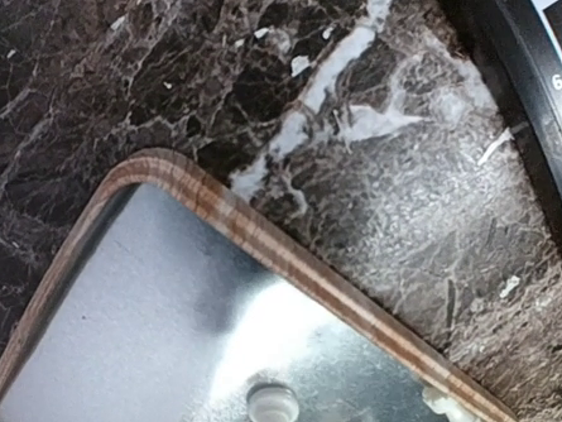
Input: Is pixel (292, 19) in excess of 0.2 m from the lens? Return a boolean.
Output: false
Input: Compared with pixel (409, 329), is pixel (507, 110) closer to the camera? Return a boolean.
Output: true
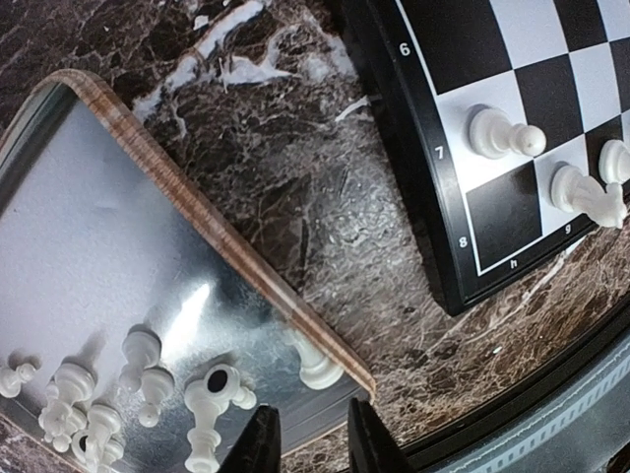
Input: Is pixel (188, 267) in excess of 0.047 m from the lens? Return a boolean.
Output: true
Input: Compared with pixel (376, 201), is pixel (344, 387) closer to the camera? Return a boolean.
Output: false
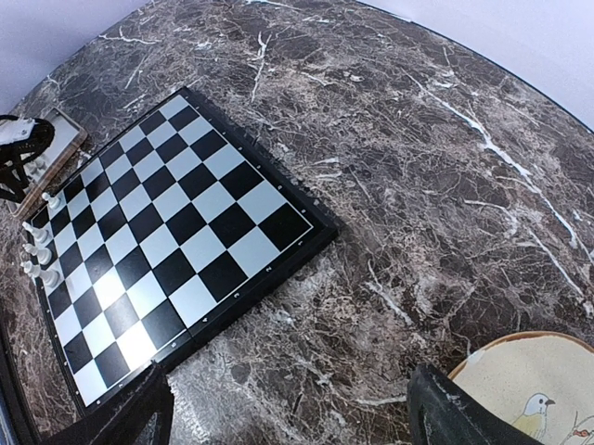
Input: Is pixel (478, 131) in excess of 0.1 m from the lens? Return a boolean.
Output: true
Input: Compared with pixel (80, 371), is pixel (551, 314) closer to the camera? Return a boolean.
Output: true
